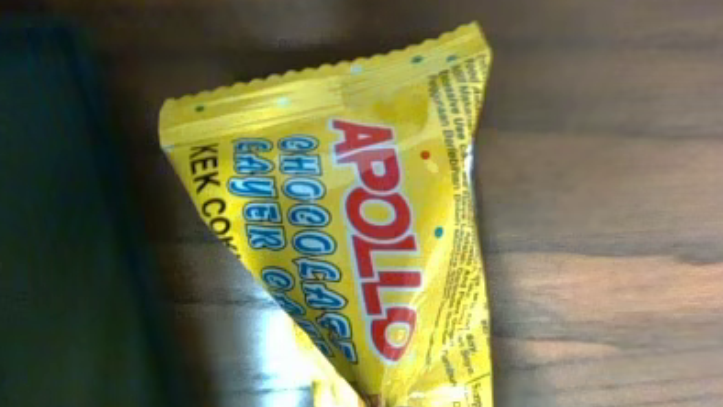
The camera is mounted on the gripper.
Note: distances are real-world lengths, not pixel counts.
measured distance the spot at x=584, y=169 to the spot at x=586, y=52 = 0.022 metres.
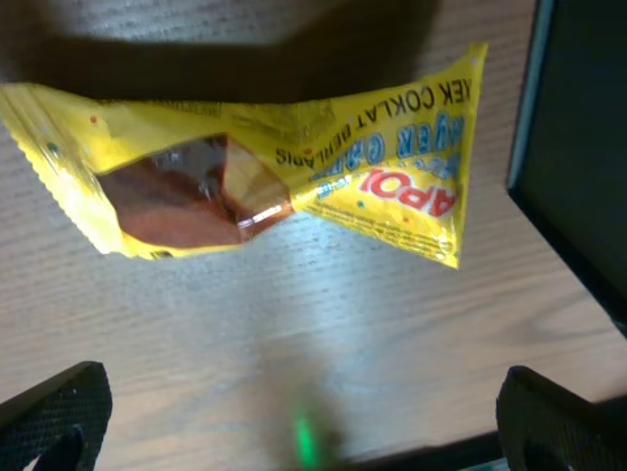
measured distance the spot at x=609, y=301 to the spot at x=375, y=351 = 0.120 metres.
